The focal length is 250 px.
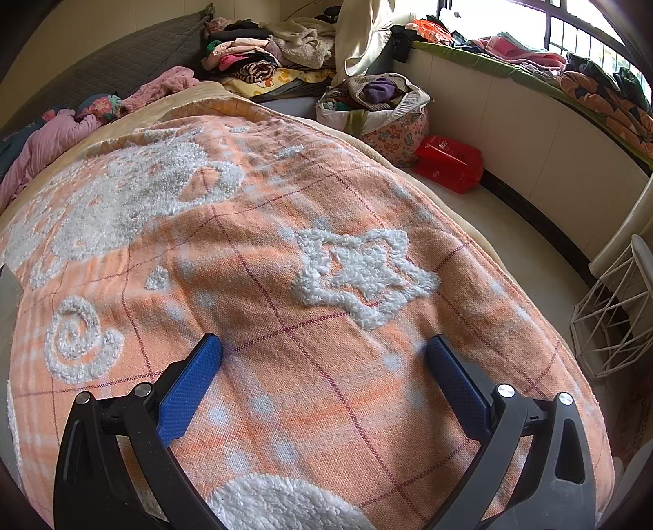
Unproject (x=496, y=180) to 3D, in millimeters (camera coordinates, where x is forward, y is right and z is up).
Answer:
(1044, 919, 465)

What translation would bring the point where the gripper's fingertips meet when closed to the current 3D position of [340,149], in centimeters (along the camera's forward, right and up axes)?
(3.8, 1.1, 12.3)

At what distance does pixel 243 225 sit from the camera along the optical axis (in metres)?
0.125

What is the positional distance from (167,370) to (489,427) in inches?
4.20

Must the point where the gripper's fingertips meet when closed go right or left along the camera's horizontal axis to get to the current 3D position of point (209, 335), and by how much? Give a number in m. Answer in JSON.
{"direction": "left", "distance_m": 0.046}

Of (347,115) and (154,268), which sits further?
(347,115)

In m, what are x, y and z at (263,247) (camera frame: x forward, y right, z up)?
(0.115, -0.029, 0.010)

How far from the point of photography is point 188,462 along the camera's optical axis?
0.193 feet

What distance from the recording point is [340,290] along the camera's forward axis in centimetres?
10.3

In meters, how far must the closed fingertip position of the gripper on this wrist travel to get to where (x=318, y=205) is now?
0.070

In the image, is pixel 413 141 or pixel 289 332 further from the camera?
pixel 413 141

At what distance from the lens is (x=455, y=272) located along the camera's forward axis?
0.336 ft

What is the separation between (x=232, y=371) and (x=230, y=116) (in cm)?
35.2

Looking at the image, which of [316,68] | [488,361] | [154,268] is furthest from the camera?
[316,68]

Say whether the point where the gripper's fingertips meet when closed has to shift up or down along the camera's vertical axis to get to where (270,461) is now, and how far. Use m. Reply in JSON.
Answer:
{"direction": "down", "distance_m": 0.029}

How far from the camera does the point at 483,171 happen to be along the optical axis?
41.61 inches

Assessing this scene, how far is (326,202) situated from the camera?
0.132m

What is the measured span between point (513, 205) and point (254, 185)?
1.376 m

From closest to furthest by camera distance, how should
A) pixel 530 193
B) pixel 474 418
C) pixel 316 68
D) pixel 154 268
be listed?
pixel 474 418 < pixel 154 268 < pixel 530 193 < pixel 316 68

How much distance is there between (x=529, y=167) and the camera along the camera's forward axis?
0.833 meters

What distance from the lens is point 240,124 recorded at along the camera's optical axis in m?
0.264

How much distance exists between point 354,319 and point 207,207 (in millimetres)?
112

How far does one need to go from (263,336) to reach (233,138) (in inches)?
8.86

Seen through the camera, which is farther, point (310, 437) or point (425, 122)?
point (425, 122)

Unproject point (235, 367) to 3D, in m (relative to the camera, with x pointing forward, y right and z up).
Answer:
(0.085, -0.033, -0.038)

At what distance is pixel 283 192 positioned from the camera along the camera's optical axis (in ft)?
0.461

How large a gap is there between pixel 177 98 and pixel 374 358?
107.0 cm
